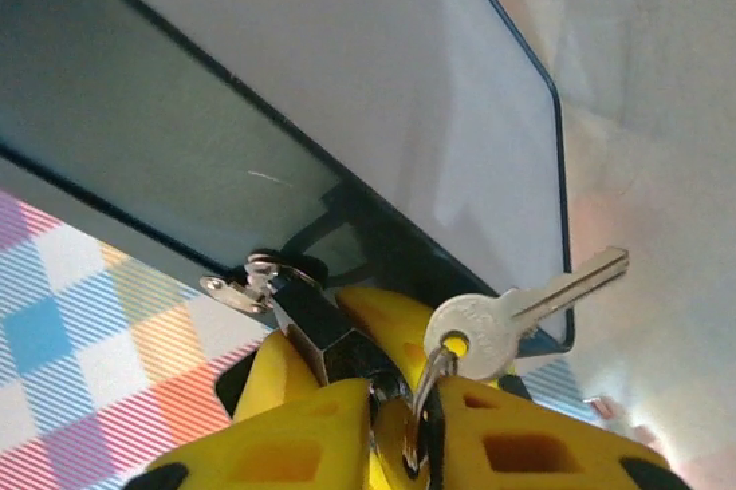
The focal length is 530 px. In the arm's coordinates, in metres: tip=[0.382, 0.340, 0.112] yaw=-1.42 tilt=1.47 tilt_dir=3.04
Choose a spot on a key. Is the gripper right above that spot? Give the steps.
Key: at (491, 325)
Going straight down, the gripper lands at: (399, 406)
Offset right in the image ≈ -0.007 m (measured parallel to the ground, though from here the point appears right of the landing spot)
Offset up in the image ≈ -0.001 m
Image right, in the arm's axes = (cos(yaw), sin(yaw)) = (cos(-1.42), sin(-1.42)) = (0.150, -0.989)
Image up, in the arm's axes = (-sin(yaw), cos(yaw)) = (0.989, 0.150)
Move = offset right × image right + offset up × image up = -0.007 × (0.150, -0.989) + (-0.001) × (0.989, 0.150) = (-0.002, 0.007) m
Target = tip + move = (0.382, 0.340) + (-0.002, 0.007) = (0.380, 0.347) m
Distance to move = √((-0.002)² + 0.007²) = 0.007 m
Lined up (within 0.02 m)? 0.007 < 0.02, so yes
